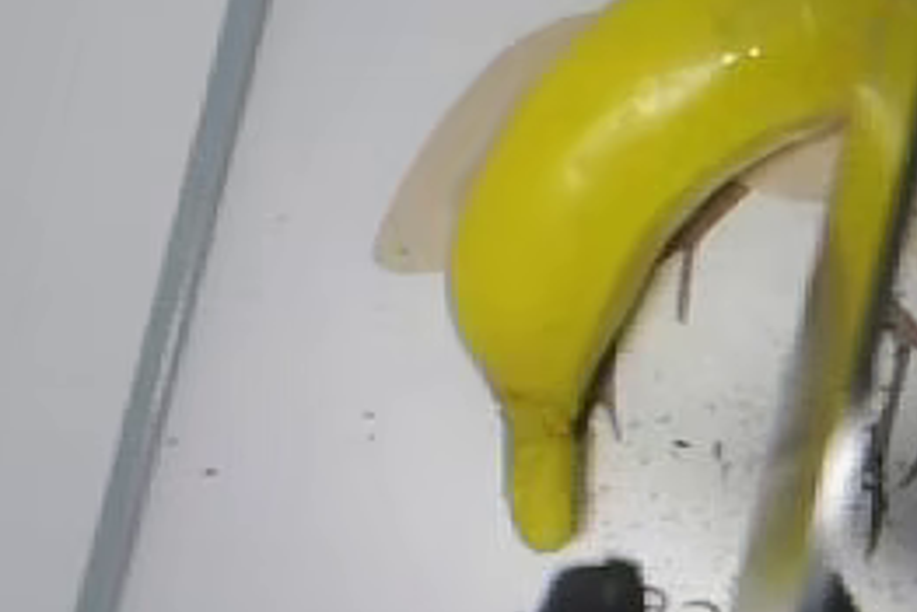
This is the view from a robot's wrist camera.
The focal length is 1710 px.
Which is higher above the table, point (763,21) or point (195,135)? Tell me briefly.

It's point (763,21).

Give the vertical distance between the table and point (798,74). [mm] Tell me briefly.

Its height is 35 mm.

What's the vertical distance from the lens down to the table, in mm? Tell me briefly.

It's 289 mm up.

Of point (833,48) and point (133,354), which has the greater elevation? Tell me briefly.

It's point (833,48).

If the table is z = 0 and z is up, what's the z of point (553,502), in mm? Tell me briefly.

Its height is 16 mm.

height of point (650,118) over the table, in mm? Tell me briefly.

Its height is 36 mm.

